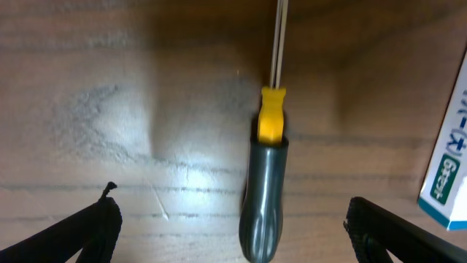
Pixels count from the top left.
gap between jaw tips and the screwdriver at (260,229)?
1.3 in
